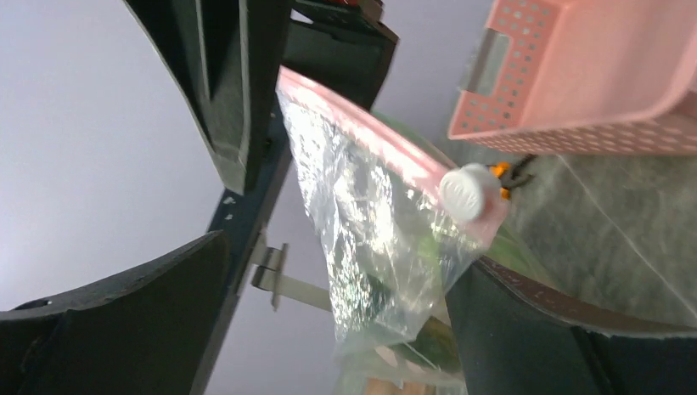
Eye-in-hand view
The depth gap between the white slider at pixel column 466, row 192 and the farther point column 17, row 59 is 0.58 m.
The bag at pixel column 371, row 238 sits 0.13 m from the camera.
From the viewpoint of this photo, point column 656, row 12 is 0.31 m away.
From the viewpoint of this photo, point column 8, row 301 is 0.77 m away.
